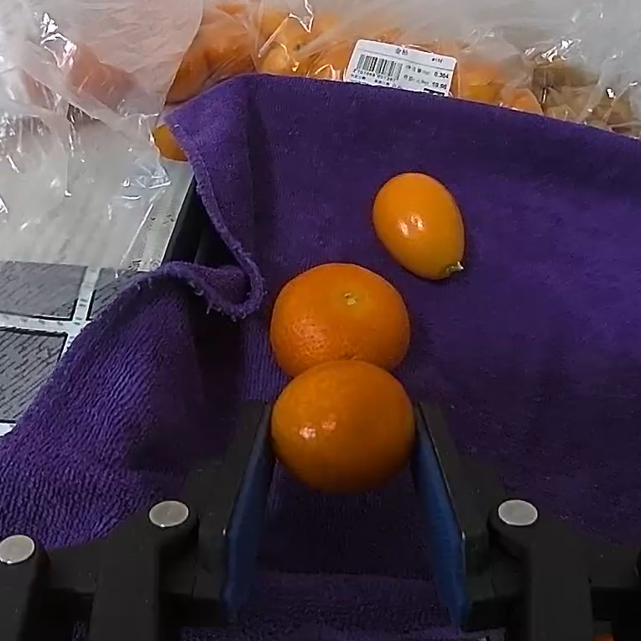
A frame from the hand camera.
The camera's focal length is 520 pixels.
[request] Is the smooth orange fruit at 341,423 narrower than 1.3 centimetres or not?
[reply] no
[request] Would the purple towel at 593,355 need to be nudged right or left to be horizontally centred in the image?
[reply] left
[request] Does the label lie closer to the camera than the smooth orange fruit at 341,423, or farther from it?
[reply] farther
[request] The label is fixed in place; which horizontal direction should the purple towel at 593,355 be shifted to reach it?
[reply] left
